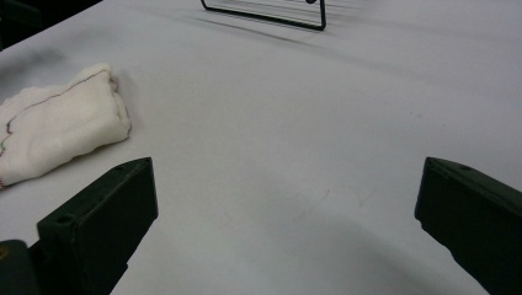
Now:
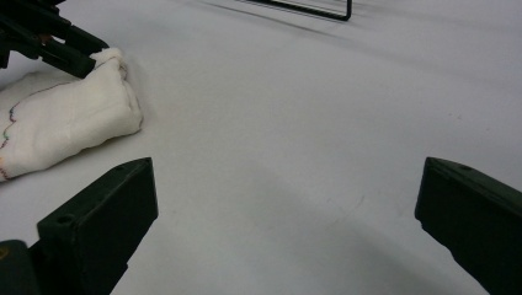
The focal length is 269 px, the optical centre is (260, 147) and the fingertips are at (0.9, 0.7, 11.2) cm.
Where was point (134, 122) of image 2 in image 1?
[123, 130]
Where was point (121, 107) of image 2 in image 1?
[110, 117]
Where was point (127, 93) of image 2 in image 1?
[117, 104]
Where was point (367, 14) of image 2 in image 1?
[341, 24]
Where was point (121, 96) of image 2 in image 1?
[110, 106]
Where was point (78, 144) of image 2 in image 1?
[69, 152]
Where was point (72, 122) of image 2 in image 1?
[63, 132]
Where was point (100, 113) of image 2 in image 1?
[90, 123]
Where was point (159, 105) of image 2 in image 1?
[146, 113]
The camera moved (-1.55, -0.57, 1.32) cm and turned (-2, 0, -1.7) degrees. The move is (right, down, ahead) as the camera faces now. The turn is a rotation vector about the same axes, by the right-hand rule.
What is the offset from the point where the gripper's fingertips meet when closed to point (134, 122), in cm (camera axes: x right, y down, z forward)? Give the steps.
In image 1: (123, 130)
Lens distortion: small
Without the rotation = (123, 130) rotated by (2, 0, 1.7) degrees = (123, 116)
Shift in x = 123 - 134 = -11 px
Pixels from centre = 123 - 260 = -137 px
Depth = (focal length * move right - pixels from centre * move ahead) / shift = (269 * (-1.55) - (-137) * 1.32) / (-11) = (-416.95 - (-180.84)) / (-11) = -236.11 / (-11) = 21.5 cm
Right of the camera = (x - centre x) * depth / focal length = (134 - 260) * 21.5 / 269 = -10.1 cm
Down from the camera = (y - centre y) * depth / focal length = (122 - 147) * 21.5 / 269 = -2.0 cm
From the fingertips = (right, down, depth) - fingertips = (-10.1, -2.0, 21.5) - (0.9, 0.7, 11.2) = (-11.0, -2.7, 10.3) cm
Between the fingers? no
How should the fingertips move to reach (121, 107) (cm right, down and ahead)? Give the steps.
In image 1: (110, 117)
Lens distortion: small
Without the rotation = (110, 117) rotated by (2, 0, 1.7) degrees = (110, 103)
Shift in x = 110 - 121 = -11 px
Pixels from centre = 110 - 260 = -150 px
Depth = (focal length * move right - pixels from centre * move ahead) / shift = (269 * (-1.55) - (-150) * 1.32) / (-11) = (-416.95 - (-198)) / (-11) = -218.95 / (-11) = 19.9 cm
Right of the camera = (x - centre x) * depth / focal length = (121 - 260) * 19.9 / 269 = -10.3 cm
Down from the camera = (y - centre y) * depth / focal length = (107 - 147) * 19.9 / 269 = -3.0 cm
From the fingertips = (right, down, depth) - fingertips = (-10.3, -3.0, 19.9) - (0.9, 0.7, 11.2) = (-11.2, -3.7, 8.7) cm
Between the fingers? no
